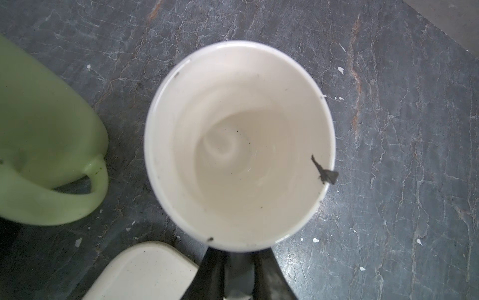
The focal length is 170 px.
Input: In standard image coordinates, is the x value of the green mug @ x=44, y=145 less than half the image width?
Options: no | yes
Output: yes
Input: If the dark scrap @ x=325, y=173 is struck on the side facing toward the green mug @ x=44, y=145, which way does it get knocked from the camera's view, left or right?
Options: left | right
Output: right
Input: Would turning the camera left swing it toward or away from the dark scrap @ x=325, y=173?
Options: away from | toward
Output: away from
